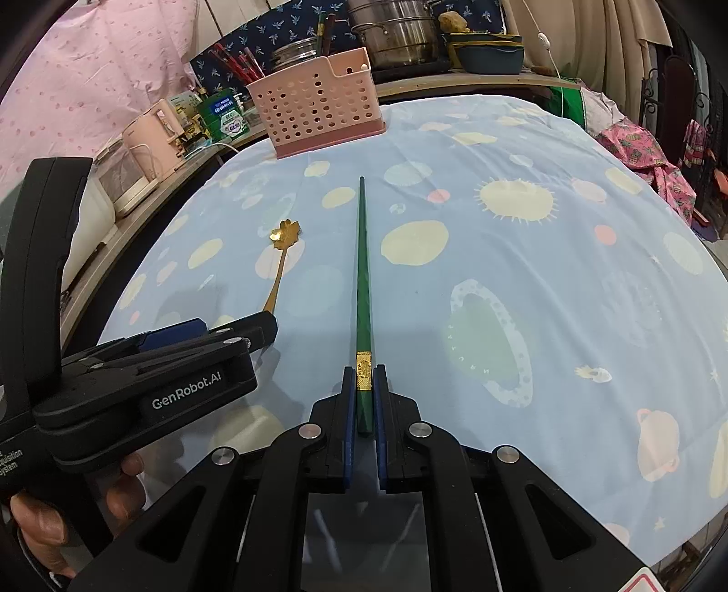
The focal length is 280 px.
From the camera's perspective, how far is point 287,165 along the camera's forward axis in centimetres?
34.1

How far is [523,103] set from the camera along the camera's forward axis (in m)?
0.377

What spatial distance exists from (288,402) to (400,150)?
10.98 inches

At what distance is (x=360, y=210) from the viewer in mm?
219

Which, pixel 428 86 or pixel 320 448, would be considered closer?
pixel 320 448

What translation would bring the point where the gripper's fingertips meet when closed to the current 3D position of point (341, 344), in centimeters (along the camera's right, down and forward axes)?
(-1.4, -1.6, 1.7)

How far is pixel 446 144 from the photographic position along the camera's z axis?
0.268m

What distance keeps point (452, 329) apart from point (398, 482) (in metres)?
0.088

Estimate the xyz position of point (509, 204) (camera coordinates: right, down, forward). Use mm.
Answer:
(108, -76, 182)

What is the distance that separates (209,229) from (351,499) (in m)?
0.326

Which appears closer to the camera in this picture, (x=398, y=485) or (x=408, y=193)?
(x=398, y=485)

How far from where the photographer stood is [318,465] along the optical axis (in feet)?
0.215

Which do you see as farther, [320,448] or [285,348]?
[285,348]

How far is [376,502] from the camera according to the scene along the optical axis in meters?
0.093

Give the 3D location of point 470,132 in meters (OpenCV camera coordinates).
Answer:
(0.129, -0.214, 0.283)

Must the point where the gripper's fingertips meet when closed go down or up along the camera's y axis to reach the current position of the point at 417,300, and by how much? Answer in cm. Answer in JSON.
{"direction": "up", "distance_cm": 4.0}

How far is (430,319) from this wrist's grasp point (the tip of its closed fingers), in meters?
0.045

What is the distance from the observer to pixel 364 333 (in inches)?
5.46

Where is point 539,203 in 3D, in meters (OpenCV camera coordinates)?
(0.132, -0.078, 0.175)

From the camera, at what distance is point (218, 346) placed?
91mm

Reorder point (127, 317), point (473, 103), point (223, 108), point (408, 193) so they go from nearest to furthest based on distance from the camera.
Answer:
point (408, 193) < point (127, 317) < point (473, 103) < point (223, 108)

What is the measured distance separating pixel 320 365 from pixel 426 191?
0.164 meters

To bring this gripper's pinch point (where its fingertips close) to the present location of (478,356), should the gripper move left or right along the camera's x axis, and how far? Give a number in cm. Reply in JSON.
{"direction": "right", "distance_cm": 5.1}

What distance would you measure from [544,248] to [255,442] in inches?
7.85

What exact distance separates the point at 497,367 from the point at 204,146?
3.299ft

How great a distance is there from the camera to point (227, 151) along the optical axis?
681mm

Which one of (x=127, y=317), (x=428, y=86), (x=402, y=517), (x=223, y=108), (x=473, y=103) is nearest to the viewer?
(x=402, y=517)
